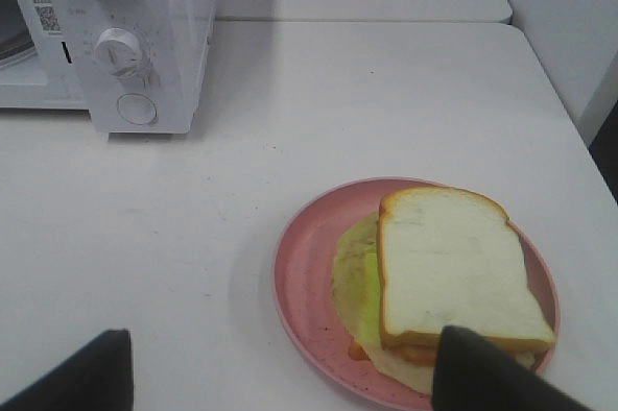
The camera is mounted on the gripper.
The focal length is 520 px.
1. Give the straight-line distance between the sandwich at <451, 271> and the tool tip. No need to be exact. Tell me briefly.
roughly 28 centimetres
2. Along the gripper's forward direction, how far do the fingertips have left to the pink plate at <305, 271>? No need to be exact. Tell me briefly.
About 28 centimetres.
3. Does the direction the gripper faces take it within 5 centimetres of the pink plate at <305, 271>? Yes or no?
No.
